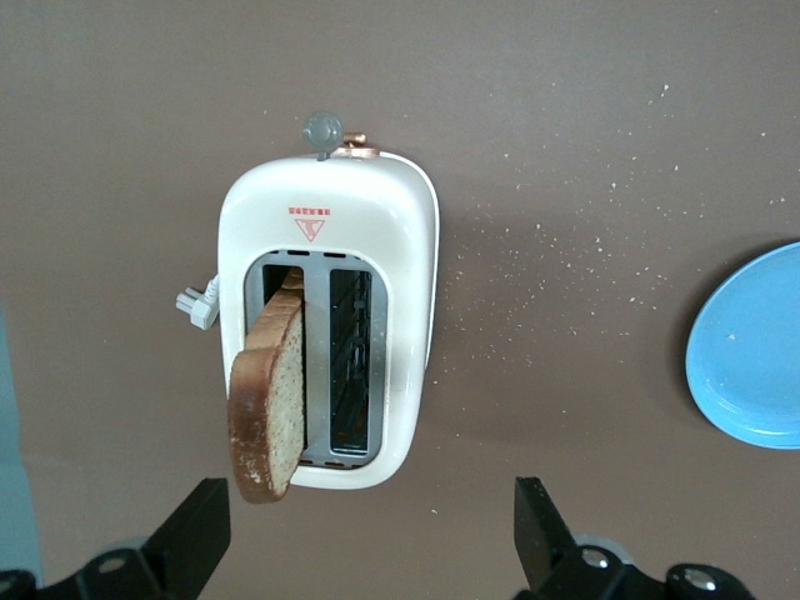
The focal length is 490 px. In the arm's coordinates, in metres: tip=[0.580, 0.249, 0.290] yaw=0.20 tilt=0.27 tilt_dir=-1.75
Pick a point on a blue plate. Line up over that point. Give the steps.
Blue plate: pixel (743, 355)
Where the gripper would land: (409, 332)
Error right in the picture ≈ 0.290 m
Error up in the picture ≈ -0.083 m
Picture right, in the arm's axes = (cos(yaw), sin(yaw)) = (cos(0.20), sin(0.20)) = (0.980, 0.199)
Picture up, in the arm's axes = (-sin(yaw), cos(yaw)) = (-0.199, 0.980)
Move = error right · picture right + error up · picture up = 0.290 · (0.980, 0.199) + (-0.083) · (-0.199, 0.980) = (0.301, -0.024) m
Goal = tip + move = (0.580, 0.249) + (0.301, -0.024) = (0.881, 0.225) m
Length of the move = √(0.301² + (-0.024)²) = 0.302 m
Lined up before the move (within 0.02 m)? 0.302 ≥ 0.02, so no
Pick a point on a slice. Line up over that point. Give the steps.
Slice: pixel (265, 399)
Where the gripper would land: (409, 332)
Error right in the picture ≈ -0.065 m
Error up in the picture ≈ -0.006 m
Picture right, in the arm's axes = (cos(yaw), sin(yaw)) = (cos(0.20), sin(0.20)) = (0.980, 0.199)
Picture up, in the arm's axes = (-sin(yaw), cos(yaw)) = (-0.199, 0.980)
Move = error right · picture right + error up · picture up = -0.065 · (0.980, 0.199) + (-0.006) · (-0.199, 0.980) = (-0.063, -0.019) m
Goal = tip + move = (0.580, 0.249) + (-0.063, -0.019) = (0.517, 0.230) m
Length of the move = √((-0.063)² + (-0.019)²) = 0.066 m
Lined up before the move (within 0.02 m)? 0.066 ≥ 0.02, so no
